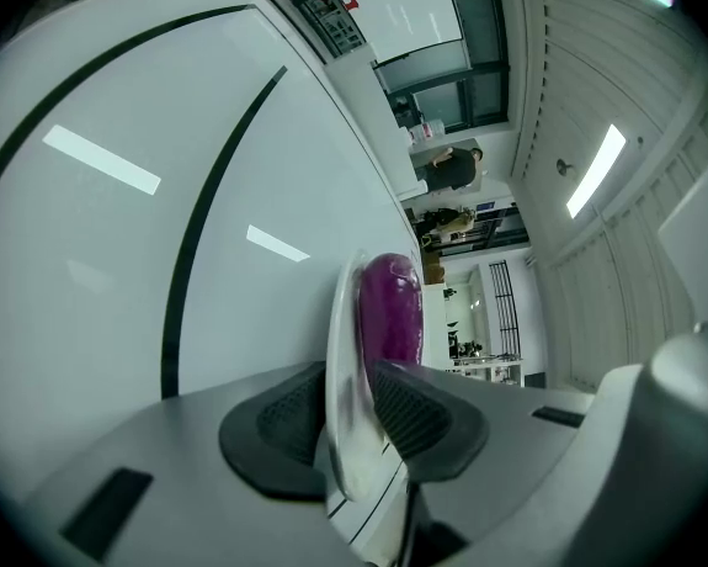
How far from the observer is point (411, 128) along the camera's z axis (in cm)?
186.0

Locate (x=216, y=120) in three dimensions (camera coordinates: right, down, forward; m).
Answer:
(-0.069, -0.081, 0.060)

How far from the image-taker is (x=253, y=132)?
8.1 centimetres

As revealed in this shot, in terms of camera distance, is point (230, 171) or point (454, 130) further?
point (454, 130)

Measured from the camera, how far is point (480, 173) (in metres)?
2.303

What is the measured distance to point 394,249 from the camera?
332 mm

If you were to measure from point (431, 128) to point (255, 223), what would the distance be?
269.5 cm

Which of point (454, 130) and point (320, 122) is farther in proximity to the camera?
point (454, 130)

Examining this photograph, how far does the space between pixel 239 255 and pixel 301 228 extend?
0.163ft

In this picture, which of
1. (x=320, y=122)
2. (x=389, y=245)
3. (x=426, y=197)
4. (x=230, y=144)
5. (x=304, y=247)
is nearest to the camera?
(x=230, y=144)

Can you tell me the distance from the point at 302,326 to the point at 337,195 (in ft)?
0.413

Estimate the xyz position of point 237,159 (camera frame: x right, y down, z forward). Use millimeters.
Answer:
(-60, -63, 74)

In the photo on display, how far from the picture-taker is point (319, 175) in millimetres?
142

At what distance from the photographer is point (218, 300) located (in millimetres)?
65

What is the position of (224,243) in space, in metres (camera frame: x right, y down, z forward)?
(-0.056, -0.017, 0.069)

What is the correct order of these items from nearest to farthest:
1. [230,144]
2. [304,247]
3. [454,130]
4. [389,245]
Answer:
1. [230,144]
2. [304,247]
3. [389,245]
4. [454,130]

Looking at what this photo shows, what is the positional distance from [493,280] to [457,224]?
323.8 cm

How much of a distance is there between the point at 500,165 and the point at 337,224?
4.122m

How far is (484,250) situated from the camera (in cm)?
529.6

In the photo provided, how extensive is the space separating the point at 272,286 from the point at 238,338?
0.031 meters

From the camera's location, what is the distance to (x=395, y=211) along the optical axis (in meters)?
0.396

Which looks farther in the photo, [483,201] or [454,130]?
[483,201]

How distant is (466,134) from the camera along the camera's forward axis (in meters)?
2.122
